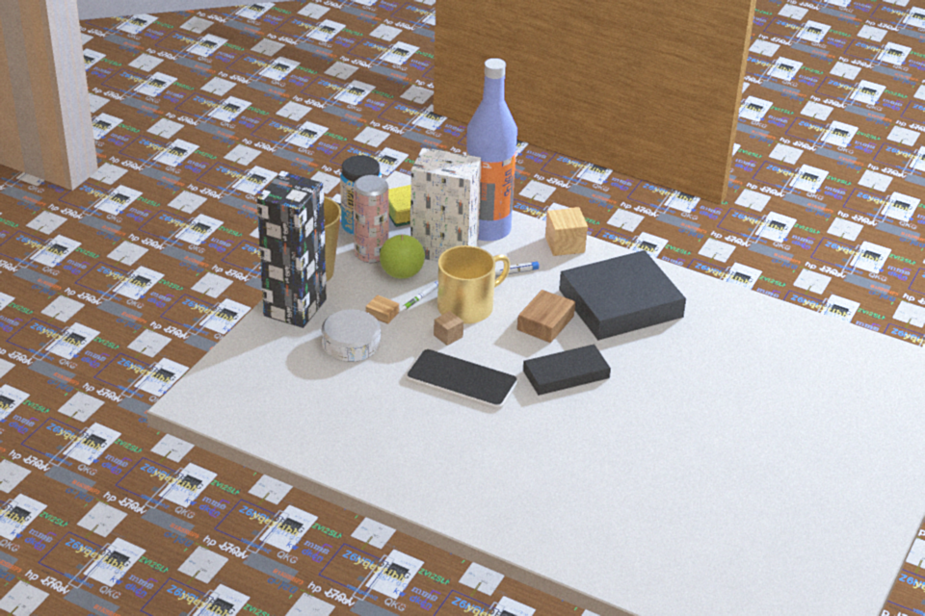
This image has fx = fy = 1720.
Distance (the can near <351, 335>, the cube near <448, 328>) (meters) = 0.14
distance from camera to the cube near <448, 328> (meters) = 2.49
which nearer the box near <621, 295> vs the spot at pixel <652, 37> = box near <621, 295>
the can near <351, 335> distance from lens (meters) = 2.47
